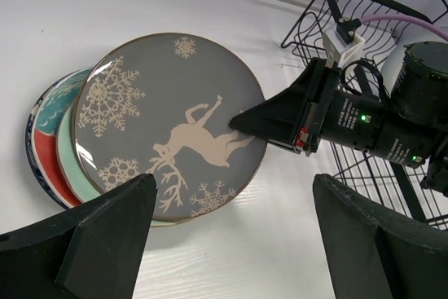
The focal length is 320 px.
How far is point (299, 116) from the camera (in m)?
0.323
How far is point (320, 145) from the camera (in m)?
0.552
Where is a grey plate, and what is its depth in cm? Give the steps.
Position in the image: (159, 101)
Edges: (87, 81), (257, 167)
Size in pixels = √((257 − 87)² + (167 − 81)²) = 191 px
Actual size ≈ 19.1 cm
Depth = focal length × actual size ÷ size in pixels = 320 × 19.1 ÷ 191 = 32.0 cm
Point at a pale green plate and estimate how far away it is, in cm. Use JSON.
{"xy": [83, 189], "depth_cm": 30.0}
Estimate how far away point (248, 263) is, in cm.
39.3
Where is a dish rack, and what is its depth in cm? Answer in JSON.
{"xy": [349, 1], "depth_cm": 62.9}
